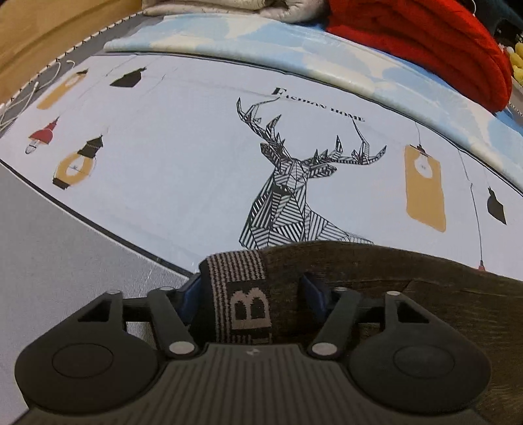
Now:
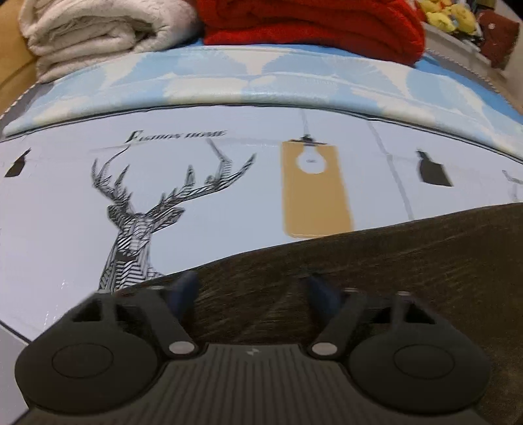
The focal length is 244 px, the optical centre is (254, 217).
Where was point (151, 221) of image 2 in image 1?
[307, 168]
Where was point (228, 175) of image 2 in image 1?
[368, 155]
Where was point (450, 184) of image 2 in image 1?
[505, 222]
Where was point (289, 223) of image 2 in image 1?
[409, 207]
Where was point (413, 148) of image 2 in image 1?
[486, 185]
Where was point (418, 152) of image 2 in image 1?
[489, 189]
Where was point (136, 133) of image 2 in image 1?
[279, 90]
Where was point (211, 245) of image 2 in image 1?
[358, 203]
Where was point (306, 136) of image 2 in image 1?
[420, 146]
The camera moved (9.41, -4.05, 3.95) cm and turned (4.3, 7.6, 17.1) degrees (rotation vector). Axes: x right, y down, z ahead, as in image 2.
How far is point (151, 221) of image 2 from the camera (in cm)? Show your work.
Match in image 1: (307, 168)
Lens distortion: too large to triangulate
Depth ≈ 19.2 cm
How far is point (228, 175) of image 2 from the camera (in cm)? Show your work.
Match in image 1: (368, 155)
Lens distortion: too large to triangulate
Depth ≈ 22.1 cm
